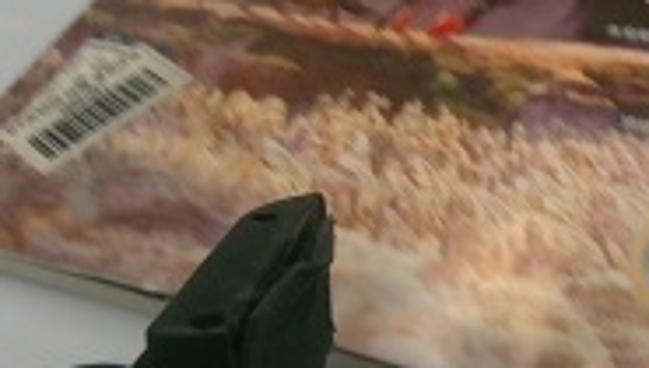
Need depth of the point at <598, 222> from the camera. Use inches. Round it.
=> About 6 inches.
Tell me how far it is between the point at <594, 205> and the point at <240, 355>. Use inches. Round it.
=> approx 4 inches
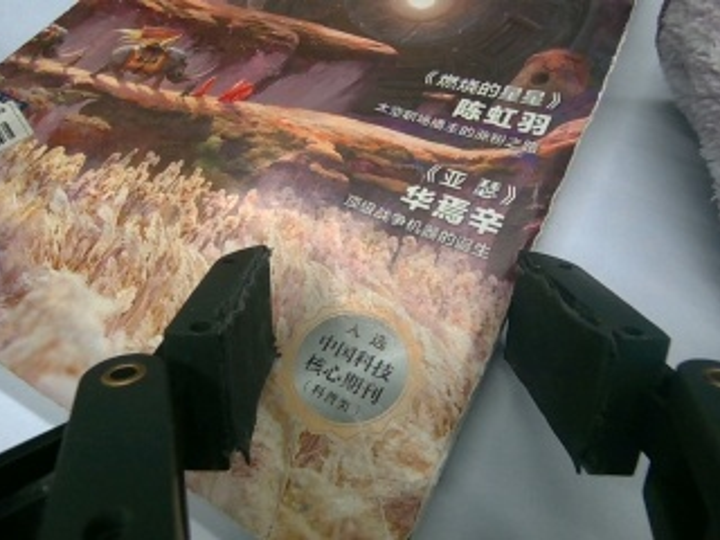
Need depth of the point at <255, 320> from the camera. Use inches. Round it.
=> About 3 inches.
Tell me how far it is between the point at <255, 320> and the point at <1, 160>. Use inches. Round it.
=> approx 4 inches
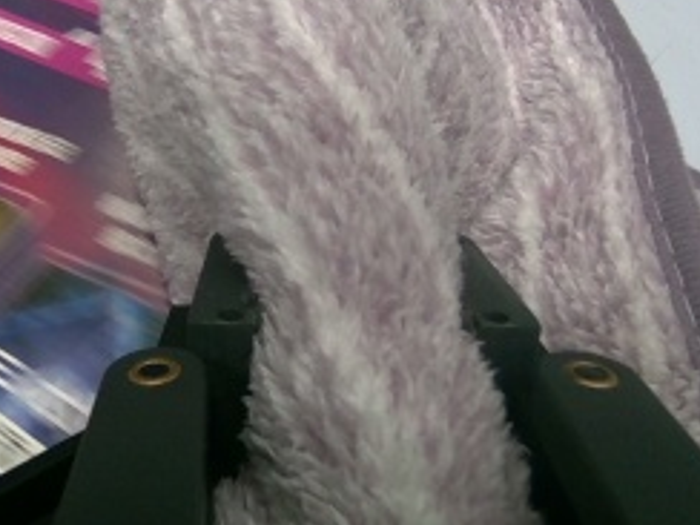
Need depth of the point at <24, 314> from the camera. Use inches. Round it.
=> About 4 inches.
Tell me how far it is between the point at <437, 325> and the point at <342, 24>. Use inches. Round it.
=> approx 2 inches
